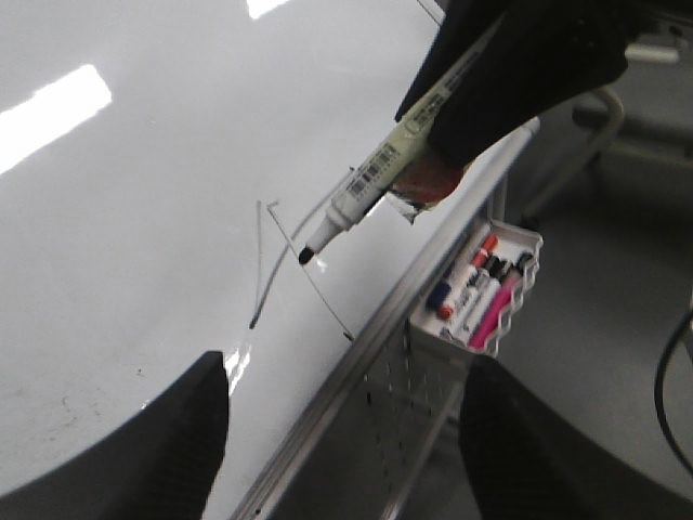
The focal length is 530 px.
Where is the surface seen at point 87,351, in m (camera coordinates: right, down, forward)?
(-0.136, 0.059, 0.282)

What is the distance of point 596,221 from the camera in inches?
67.13

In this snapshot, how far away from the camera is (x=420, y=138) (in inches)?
7.42

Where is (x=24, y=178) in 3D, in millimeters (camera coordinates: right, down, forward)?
(-176, -33, 293)

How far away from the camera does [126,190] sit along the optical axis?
1.049ft

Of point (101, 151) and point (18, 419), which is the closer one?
point (18, 419)

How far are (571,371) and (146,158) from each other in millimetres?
1280

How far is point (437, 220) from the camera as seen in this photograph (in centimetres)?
45.2

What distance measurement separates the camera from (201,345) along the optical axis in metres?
0.312

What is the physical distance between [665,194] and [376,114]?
165.7cm

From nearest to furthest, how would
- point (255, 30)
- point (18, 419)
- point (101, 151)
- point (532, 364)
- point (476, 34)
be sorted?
point (476, 34), point (18, 419), point (101, 151), point (255, 30), point (532, 364)

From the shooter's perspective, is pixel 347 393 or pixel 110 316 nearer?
pixel 110 316

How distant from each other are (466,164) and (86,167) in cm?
23.0

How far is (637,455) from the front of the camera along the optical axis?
47.22 inches

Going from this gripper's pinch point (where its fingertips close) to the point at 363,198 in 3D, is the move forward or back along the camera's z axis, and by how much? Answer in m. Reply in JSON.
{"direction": "forward", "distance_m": 0.075}

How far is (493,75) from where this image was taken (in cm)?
17.9

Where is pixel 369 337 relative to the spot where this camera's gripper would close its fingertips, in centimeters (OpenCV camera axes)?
(1.6, 3.6, 25.4)

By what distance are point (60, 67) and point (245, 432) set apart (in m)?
0.241

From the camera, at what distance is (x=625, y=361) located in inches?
53.22

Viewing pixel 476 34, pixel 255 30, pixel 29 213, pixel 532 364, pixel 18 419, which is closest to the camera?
pixel 476 34

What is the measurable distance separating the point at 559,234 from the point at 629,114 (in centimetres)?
46.4

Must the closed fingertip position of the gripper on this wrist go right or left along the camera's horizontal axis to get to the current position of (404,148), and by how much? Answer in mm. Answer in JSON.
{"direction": "right", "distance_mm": 21}

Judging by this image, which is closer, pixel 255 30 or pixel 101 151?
pixel 101 151

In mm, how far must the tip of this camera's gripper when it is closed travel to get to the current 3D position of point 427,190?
97

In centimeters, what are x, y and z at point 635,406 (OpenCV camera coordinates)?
(68.0, 39.8, 127.4)

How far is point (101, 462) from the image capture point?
71 millimetres

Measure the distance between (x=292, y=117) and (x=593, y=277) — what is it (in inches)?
54.31
